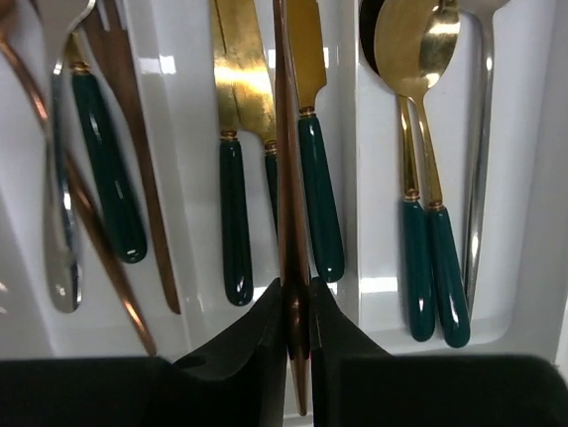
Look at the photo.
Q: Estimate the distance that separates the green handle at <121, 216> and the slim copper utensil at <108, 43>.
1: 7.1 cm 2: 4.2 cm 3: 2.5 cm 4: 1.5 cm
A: 1
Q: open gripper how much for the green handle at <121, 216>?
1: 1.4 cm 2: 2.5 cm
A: 1
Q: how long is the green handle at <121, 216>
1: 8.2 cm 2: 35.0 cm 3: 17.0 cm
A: 1
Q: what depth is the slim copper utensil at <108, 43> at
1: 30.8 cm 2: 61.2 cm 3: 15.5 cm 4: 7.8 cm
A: 3
